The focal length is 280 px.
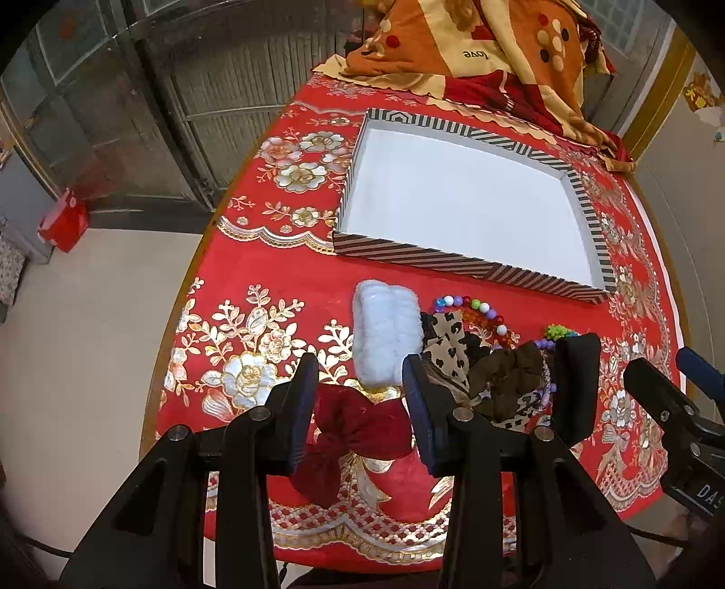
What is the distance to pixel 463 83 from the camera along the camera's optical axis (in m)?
0.392

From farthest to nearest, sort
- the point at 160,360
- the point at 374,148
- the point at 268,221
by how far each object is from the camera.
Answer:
the point at 374,148 → the point at 268,221 → the point at 160,360

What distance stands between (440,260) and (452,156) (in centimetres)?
19.4

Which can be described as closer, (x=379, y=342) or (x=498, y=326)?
(x=379, y=342)

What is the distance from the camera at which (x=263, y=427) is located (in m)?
0.073

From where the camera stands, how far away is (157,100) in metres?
0.656

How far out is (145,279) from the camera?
3.820ft

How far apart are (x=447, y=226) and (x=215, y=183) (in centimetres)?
126.1

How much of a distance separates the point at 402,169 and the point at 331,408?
27.9 cm

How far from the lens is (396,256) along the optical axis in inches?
9.69

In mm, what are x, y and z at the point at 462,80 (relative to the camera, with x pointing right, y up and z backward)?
(203, 421, -396)

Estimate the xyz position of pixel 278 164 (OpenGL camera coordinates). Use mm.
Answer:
(-101, 167, -315)

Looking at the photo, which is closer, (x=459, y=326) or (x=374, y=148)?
(x=459, y=326)

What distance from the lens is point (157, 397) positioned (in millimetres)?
196

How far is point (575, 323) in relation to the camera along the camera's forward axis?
24.5cm

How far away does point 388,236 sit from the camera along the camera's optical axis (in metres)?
0.275

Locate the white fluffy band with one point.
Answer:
[385, 331]

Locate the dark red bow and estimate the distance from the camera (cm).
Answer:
(358, 431), 18.9 cm

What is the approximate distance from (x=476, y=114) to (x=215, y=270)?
489 millimetres

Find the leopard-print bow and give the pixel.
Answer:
[447,345]
